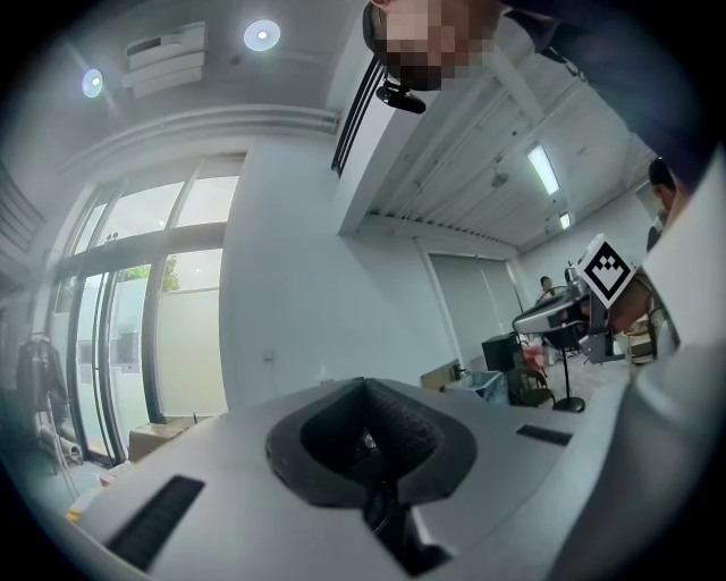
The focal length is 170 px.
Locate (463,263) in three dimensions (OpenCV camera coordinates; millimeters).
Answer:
(1958, -548, 2977)

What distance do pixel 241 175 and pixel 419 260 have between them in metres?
2.655

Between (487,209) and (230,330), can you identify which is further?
(487,209)

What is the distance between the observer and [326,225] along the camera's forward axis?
1.879m

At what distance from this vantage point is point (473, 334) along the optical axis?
2413 millimetres

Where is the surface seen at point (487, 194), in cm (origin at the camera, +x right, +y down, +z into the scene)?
(184.6, -143.5, 197.5)

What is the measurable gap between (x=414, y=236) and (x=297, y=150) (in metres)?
2.362

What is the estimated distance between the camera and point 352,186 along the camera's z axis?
1425 millimetres

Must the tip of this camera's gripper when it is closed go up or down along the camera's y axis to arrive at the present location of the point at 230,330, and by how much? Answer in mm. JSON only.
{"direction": "down", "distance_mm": 256}

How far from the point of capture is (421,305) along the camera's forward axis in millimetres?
1991

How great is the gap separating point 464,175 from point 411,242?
111.8 cm

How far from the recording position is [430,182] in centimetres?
169.4

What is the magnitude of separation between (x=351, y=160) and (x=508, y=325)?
417.5 centimetres

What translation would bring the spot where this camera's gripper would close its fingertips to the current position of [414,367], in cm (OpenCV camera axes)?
(55.2, 72.9, 155.7)

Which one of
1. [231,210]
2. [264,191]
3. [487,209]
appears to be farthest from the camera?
[487,209]

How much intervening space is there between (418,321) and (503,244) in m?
3.967

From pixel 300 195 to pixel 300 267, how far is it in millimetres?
1023

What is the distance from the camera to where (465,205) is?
7.208 feet

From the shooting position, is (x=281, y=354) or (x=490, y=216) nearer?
(x=281, y=354)

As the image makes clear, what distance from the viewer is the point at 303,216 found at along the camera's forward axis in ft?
5.947

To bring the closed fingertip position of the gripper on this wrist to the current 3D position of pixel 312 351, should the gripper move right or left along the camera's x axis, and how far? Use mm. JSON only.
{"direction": "left", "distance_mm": 416}

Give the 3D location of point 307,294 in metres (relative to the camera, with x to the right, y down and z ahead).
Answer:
(-0.486, 0.019, 1.532)

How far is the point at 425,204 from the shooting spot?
207.2cm

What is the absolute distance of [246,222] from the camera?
1531 millimetres

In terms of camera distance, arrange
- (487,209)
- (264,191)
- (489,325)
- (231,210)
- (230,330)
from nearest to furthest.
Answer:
(230,330)
(231,210)
(264,191)
(487,209)
(489,325)

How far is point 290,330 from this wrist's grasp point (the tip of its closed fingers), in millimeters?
1417

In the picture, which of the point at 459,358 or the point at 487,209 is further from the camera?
the point at 487,209
